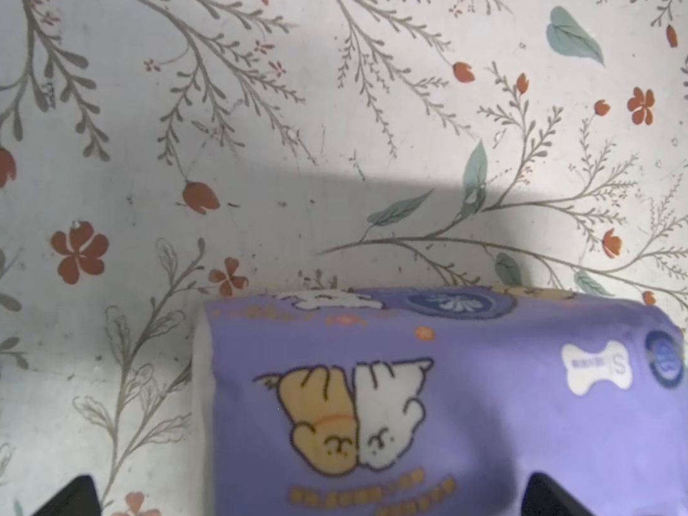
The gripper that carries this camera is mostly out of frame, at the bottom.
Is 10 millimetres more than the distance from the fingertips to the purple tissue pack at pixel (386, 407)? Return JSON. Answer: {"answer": false}
